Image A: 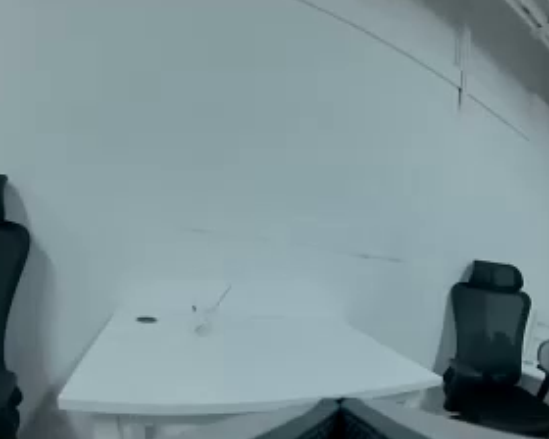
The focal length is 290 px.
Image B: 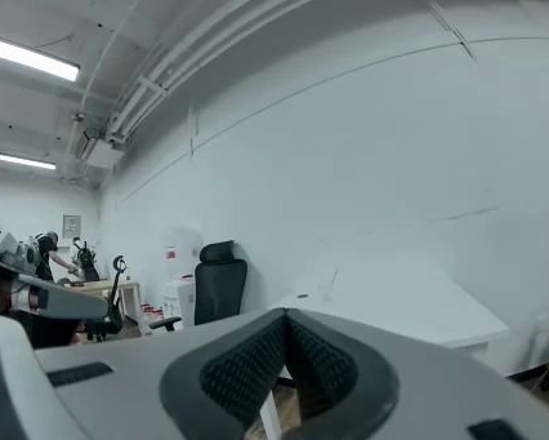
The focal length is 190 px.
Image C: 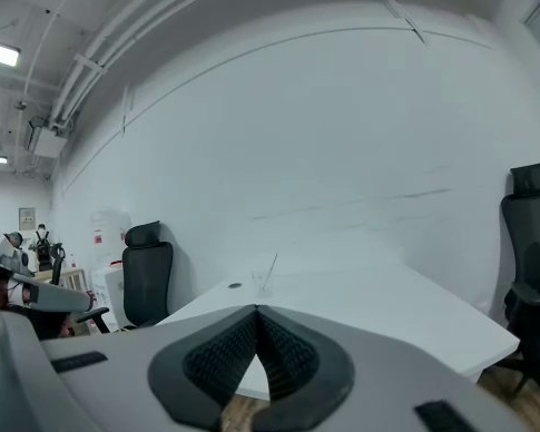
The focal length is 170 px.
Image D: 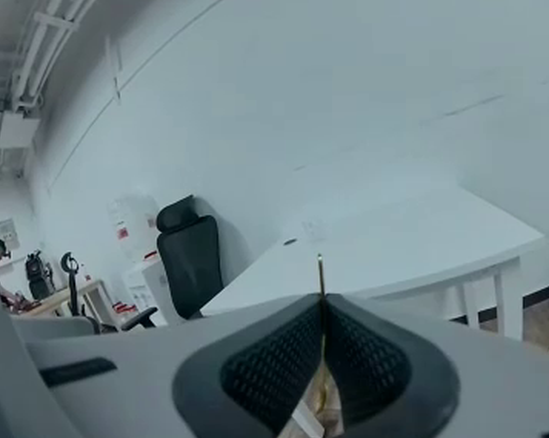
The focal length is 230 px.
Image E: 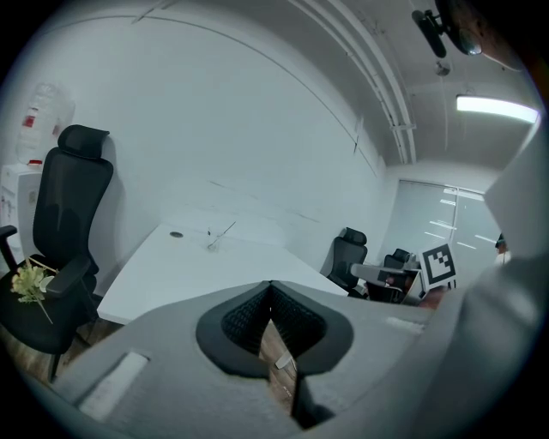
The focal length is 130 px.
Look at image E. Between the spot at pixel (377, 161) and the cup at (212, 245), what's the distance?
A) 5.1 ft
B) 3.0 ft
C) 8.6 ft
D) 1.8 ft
C
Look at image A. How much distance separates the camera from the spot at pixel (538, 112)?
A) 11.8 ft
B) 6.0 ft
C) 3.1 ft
B
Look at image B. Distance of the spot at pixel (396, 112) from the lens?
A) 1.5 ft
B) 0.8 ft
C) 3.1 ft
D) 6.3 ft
C
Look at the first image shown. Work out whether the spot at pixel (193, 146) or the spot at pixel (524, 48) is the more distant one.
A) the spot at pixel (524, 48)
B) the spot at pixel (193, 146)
A
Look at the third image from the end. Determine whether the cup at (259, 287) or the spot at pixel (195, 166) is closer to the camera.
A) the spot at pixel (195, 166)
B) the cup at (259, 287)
B
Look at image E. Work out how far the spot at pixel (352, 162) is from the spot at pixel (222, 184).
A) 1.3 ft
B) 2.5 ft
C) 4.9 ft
C
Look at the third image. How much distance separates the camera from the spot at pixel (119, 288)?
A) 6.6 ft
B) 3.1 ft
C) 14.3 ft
B
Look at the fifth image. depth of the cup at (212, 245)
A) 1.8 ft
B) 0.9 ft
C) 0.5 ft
A
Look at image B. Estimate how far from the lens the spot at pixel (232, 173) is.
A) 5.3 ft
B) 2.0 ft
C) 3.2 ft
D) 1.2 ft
A
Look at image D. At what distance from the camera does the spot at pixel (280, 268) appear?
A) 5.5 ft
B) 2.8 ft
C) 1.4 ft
B
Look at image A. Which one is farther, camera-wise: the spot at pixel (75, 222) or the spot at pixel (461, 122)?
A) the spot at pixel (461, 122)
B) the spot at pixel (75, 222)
A
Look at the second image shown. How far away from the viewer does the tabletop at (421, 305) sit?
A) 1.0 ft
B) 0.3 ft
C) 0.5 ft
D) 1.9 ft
D
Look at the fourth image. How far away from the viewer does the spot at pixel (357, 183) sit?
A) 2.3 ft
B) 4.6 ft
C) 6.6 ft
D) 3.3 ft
D
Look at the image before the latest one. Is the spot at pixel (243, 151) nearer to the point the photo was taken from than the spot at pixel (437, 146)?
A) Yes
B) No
B
